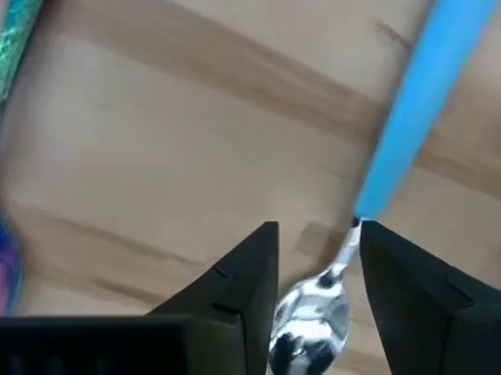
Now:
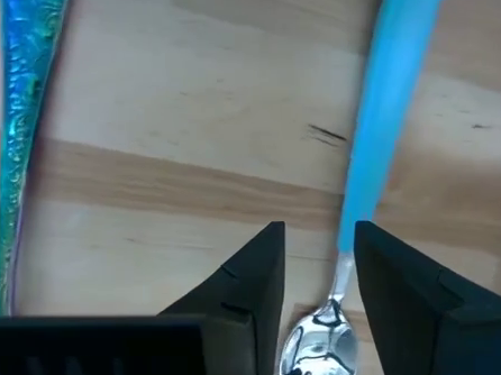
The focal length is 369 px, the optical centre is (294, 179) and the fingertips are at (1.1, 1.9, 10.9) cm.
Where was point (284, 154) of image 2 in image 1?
[339, 45]
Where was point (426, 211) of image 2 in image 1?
[467, 149]
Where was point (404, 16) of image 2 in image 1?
out of view
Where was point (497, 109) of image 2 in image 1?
out of view
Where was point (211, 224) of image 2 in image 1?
[238, 106]
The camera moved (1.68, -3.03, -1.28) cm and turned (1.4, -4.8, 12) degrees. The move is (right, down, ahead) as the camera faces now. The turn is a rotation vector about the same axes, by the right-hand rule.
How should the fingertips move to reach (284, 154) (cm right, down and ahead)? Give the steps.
Same point in image 1: (339, 45)
Lens distortion: small
With the camera's turn undone = (339, 45) rotated by (-1.4, 4.8, -12) degrees = (342, 44)
Shift in y = 44 − 154 = -110 px
Pixels from centre = 44 − 179 = -135 px
Depth = (focal length × move down − pixels from centre × move ahead) ÷ shift = (369 × (-3.03) − (-135) × (-1.28)) ÷ (-110) = (-1118.07 − 172.8) ÷ (-110) = -1290.87 ÷ (-110) = 11.7 cm
Right of the camera = (x − centre x) × depth ÷ focal length = (284 − 294) × 11.7 ÷ 369 = -0.3 cm
Down from the camera = (y − centre y) × depth ÷ focal length = (154 − 179) × 11.7 ÷ 369 = -0.8 cm
Offset = (right, down, depth) − fingertips = (-0.3, -0.8, 11.7) − (1.1, 1.9, 10.9) = (-1.4, -2.7, 0.8) cm
Between the fingers? no
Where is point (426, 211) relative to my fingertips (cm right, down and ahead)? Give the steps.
Same point in image 1: (467, 149)
Lens distortion: small
With the camera's turn undone = (467, 149) rotated by (-1.4, 4.8, -12) degrees = (496, 117)
Shift in y = 117 − 211 = -94 px
Pixels from centre = 117 − 179 = -62 px
Depth = (focal length × move down − pixels from centre × move ahead) ÷ shift = (369 × (-3.03) − (-62) × (-1.28)) ÷ (-94) = (-1118.07 − 79.36) ÷ (-94) = -1197.43 ÷ (-94) = 12.7 cm
Right of the camera = (x − centre x) × depth ÷ focal length = (426 − 294) × 12.7 ÷ 369 = 4.5 cm
Down from the camera = (y − centre y) × depth ÷ focal length = (211 − 179) × 12.7 ÷ 369 = 1.1 cm
Offset = (right, down, depth) − fingertips = (4.5, 1.1, 12.7) − (1.1, 1.9, 10.9) = (3.4, -0.8, 1.8) cm
Between the fingers? no
